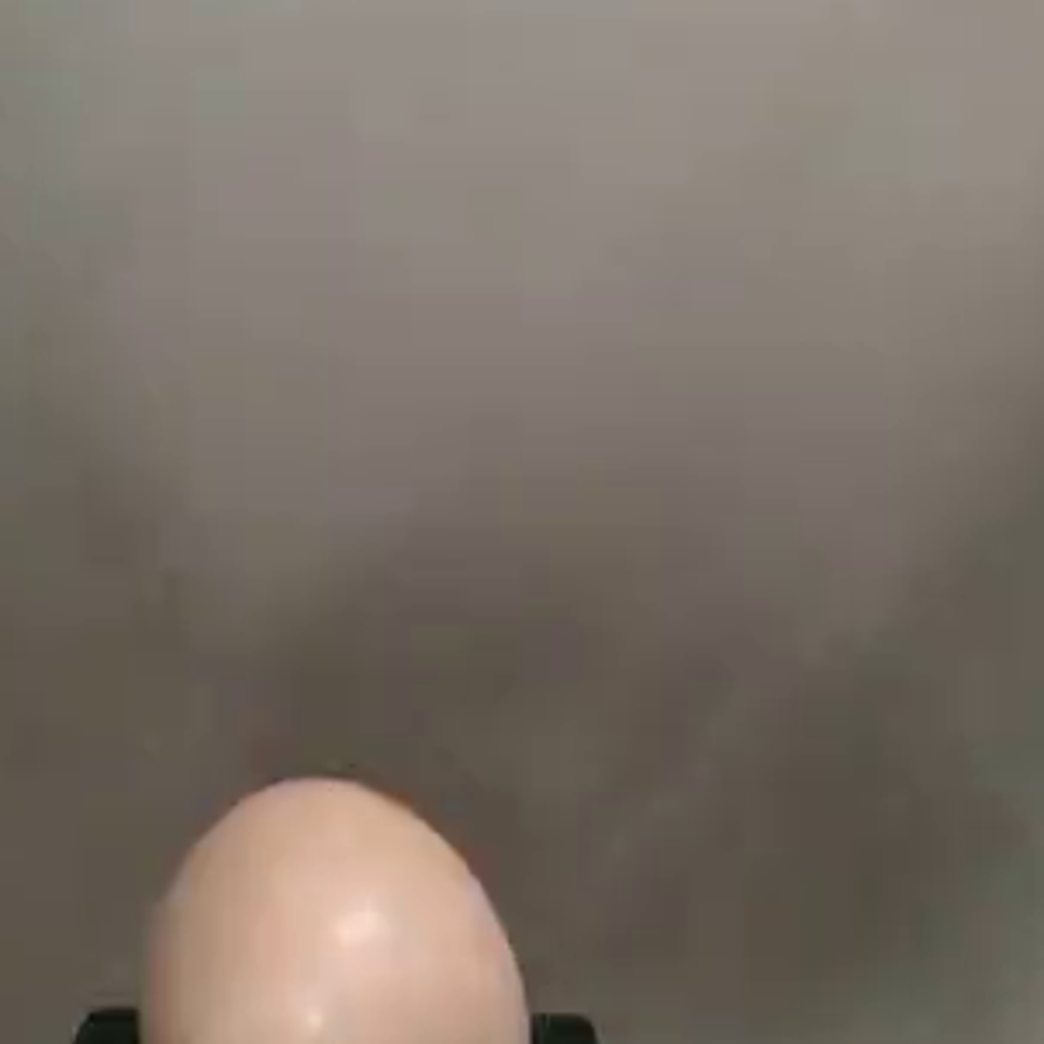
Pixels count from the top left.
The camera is 18.5 centimetres above the work surface.
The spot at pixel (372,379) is 0.0 centimetres above the work surface.
